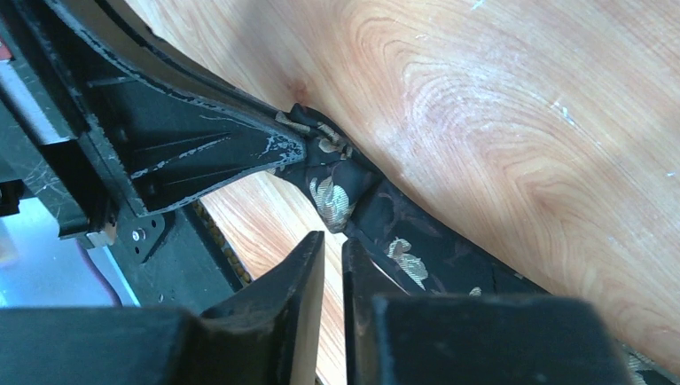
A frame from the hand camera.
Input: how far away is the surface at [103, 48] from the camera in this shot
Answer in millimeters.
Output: That's 120 millimeters.
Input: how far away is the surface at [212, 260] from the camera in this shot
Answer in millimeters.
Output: That's 276 millimeters.
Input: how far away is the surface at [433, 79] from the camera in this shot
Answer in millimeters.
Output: That's 164 millimeters.
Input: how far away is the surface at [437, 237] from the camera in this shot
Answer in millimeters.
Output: That's 167 millimeters.
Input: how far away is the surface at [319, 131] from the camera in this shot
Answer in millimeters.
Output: That's 189 millimeters.
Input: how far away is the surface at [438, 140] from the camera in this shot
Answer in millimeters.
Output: That's 168 millimeters.
